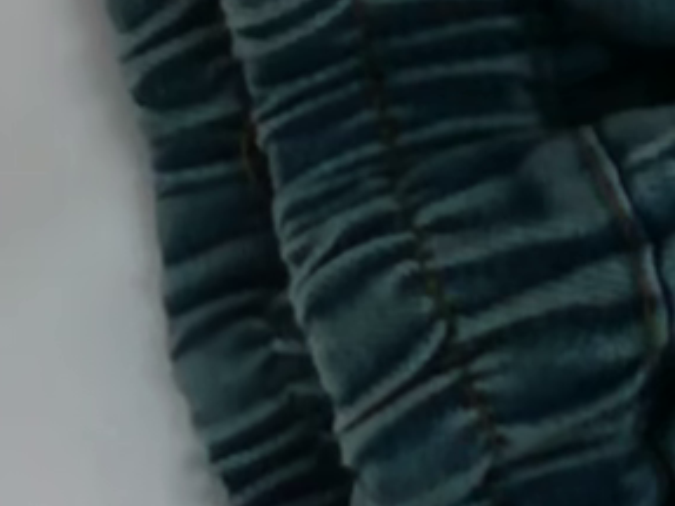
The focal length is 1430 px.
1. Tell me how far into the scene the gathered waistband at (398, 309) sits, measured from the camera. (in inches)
7.2 inches
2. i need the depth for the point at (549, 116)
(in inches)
7.4 inches
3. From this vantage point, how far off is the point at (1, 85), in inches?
7.5 inches
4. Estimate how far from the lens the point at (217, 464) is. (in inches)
7.4 inches
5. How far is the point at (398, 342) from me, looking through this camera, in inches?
7.2 inches
